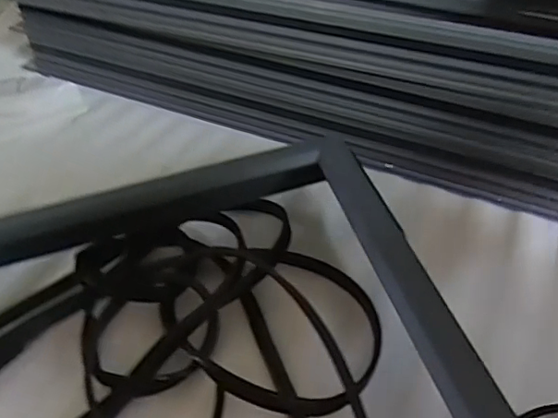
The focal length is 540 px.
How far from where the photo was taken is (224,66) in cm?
93.8

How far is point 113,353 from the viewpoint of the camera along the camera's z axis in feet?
1.991

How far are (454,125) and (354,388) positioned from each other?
412 mm

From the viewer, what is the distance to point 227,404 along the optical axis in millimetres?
580

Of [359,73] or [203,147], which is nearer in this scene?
[359,73]

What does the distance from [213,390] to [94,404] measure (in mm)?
118

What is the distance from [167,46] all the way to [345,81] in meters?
0.343

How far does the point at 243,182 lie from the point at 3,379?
0.330 meters

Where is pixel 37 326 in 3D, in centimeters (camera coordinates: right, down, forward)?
(-26.8, 13.0, 66.0)

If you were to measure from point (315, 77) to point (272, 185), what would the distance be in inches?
9.20

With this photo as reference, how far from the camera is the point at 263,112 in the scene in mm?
942

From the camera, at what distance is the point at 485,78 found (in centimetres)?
72.0

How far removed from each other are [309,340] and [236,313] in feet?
0.335

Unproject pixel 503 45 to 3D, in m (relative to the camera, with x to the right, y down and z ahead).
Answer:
(0.300, -0.220, 0.688)

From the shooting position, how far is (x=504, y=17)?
1.104 meters

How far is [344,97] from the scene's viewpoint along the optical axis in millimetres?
849

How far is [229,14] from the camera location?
34.44 inches

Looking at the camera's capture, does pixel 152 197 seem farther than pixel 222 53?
No

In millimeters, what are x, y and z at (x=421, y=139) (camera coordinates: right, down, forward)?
(220, -107, 814)

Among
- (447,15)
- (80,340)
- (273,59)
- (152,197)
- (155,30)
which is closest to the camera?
(80,340)

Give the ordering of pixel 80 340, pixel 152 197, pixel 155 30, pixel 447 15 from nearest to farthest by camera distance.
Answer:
pixel 80 340, pixel 152 197, pixel 155 30, pixel 447 15

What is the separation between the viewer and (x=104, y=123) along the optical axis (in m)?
1.044

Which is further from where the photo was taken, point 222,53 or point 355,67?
point 222,53
